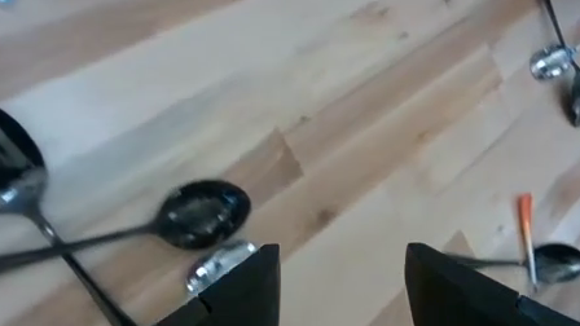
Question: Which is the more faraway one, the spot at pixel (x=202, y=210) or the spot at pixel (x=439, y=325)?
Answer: spot at pixel (x=202, y=210)

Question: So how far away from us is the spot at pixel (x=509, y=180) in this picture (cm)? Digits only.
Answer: 42.8

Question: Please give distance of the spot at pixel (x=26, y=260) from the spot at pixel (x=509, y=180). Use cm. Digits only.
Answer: 42.4

